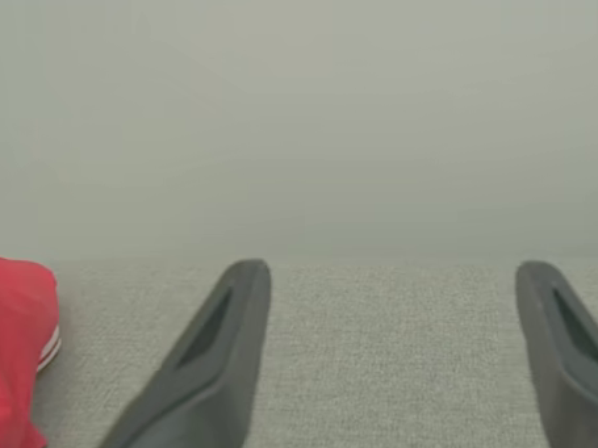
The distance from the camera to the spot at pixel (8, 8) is 0.725 m.
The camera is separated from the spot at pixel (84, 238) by 0.833 m.
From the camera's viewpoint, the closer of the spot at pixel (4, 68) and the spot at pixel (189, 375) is the spot at pixel (189, 375).
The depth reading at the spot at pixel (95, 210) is 0.812 m.
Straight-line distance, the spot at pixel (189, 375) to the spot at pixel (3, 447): 0.214 m.
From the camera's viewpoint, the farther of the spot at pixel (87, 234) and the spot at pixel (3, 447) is the spot at pixel (87, 234).
